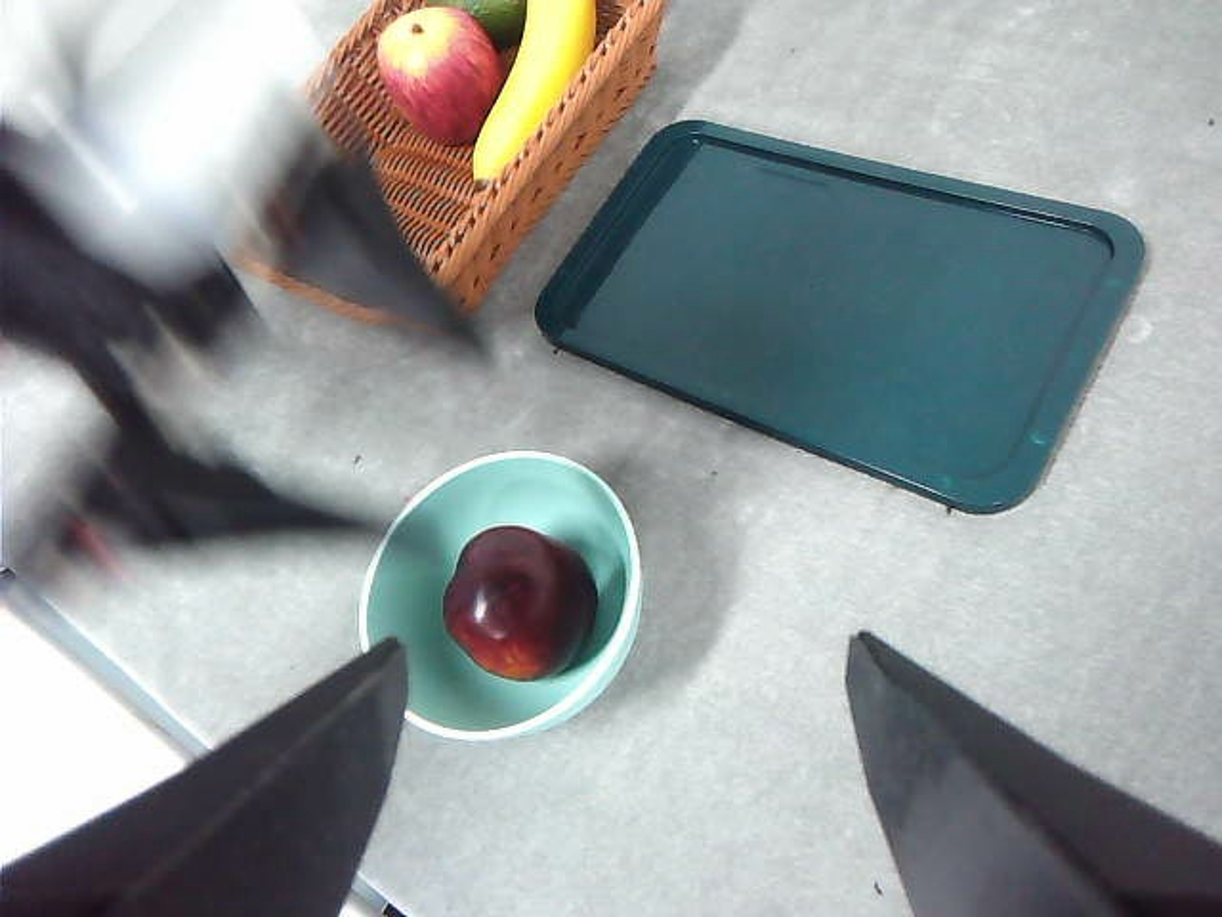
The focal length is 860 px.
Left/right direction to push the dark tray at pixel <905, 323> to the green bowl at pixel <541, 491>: left.
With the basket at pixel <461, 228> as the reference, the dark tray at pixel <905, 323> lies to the right in the picture.
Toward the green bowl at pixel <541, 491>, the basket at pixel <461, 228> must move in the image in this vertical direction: down.
